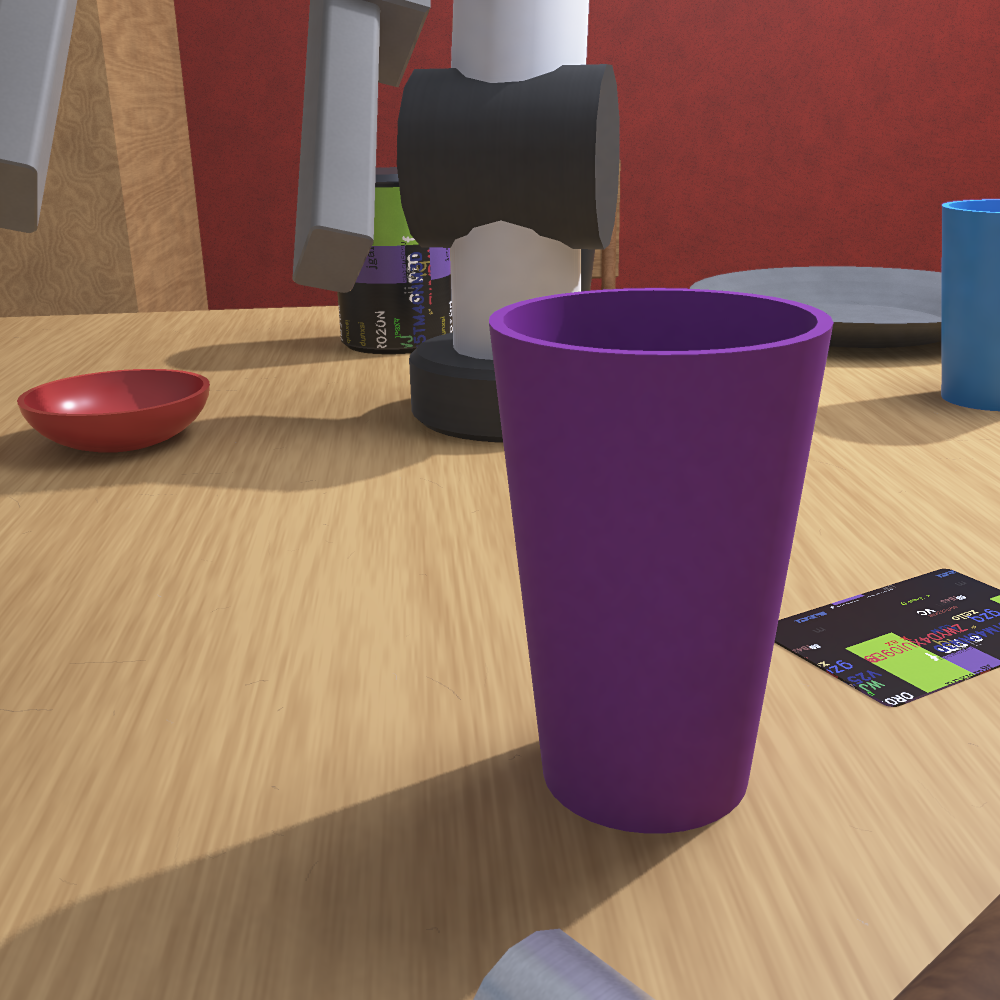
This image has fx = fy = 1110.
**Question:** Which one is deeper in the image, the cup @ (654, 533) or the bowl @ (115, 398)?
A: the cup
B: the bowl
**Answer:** B

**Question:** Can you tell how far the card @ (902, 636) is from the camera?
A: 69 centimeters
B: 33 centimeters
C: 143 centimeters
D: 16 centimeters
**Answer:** B

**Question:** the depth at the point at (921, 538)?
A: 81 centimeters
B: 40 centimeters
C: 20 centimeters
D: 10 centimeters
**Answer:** B

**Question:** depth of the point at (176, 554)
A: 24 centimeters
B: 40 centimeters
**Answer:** B

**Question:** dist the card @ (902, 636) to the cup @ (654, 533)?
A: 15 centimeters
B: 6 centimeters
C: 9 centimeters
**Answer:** A

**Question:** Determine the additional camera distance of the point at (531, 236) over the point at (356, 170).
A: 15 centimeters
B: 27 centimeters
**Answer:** B

